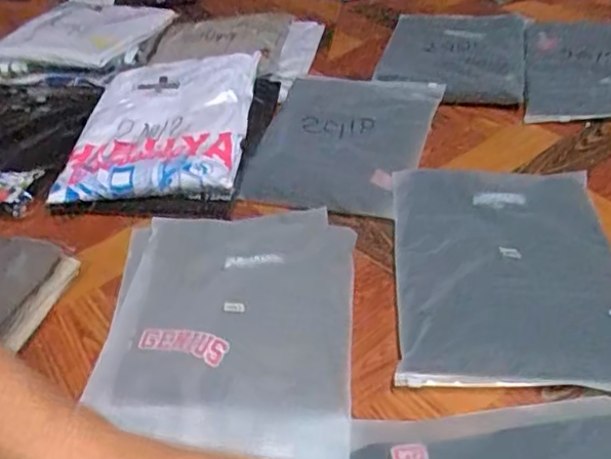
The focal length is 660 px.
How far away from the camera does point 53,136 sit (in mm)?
1053

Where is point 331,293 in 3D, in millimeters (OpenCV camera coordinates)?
(26, 63, 647)

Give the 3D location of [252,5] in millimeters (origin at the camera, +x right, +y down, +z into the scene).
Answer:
(-124, -527, 1541)

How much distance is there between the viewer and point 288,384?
1.865 feet

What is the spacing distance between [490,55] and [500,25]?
0.440 feet

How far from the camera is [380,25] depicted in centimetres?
125.2

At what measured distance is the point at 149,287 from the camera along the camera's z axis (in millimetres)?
675

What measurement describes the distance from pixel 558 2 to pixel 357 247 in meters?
0.839

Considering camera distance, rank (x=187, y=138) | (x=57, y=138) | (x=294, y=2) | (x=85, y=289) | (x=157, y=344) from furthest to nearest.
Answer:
1. (x=294, y=2)
2. (x=57, y=138)
3. (x=187, y=138)
4. (x=85, y=289)
5. (x=157, y=344)

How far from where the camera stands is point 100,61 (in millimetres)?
1052

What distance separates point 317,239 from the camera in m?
0.719

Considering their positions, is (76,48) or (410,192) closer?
(410,192)

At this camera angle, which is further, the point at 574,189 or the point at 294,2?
the point at 294,2

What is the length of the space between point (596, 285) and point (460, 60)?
464mm

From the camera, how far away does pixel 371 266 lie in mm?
717

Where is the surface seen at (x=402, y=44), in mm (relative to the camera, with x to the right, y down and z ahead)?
(162, -308, 1093)

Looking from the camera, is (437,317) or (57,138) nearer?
(437,317)

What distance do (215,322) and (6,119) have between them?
27.55 inches

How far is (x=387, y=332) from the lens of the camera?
0.643 meters

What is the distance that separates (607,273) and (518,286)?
9.7 cm

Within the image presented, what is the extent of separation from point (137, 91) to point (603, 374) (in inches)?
29.36

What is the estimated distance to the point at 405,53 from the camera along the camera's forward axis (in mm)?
1062

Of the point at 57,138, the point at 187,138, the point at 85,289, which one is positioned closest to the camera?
the point at 85,289
